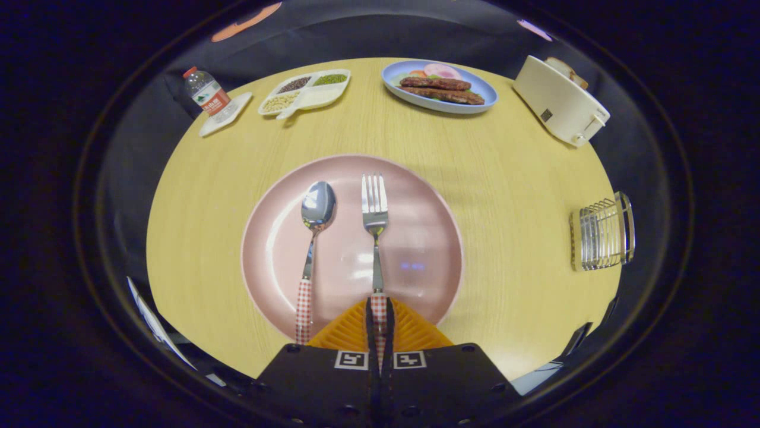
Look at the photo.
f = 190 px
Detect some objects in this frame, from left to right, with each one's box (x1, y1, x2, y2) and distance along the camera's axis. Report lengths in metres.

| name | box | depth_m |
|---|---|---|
| pink plate | [241, 155, 463, 338] | 0.169 |
| white divided tray | [258, 69, 350, 119] | 0.226 |
| silver spoon | [296, 181, 336, 344] | 0.172 |
| grilled meat | [400, 77, 471, 91] | 0.209 |
| grilled meat | [400, 87, 484, 105] | 0.206 |

